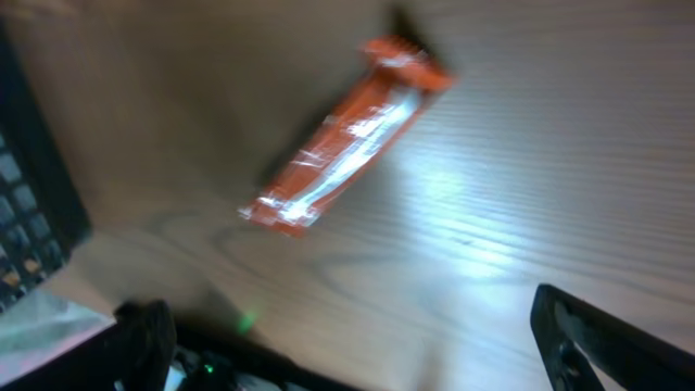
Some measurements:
**Question:** Determine the vertical component, in the gripper camera image, of the wrapper located at (392, 96)'s offset from the gripper's pointing line.
**Answer:** Up: 0.038 metres.

**Question:** How far apart sideways are the gripper tips and the wrapper located at (392, 96), and in what direction?
**Answer:** Right: 0.027 metres.

**Question:** Estimate the distance between the camera and the wrapper located at (392, 96).
**Answer:** 0.204 metres.

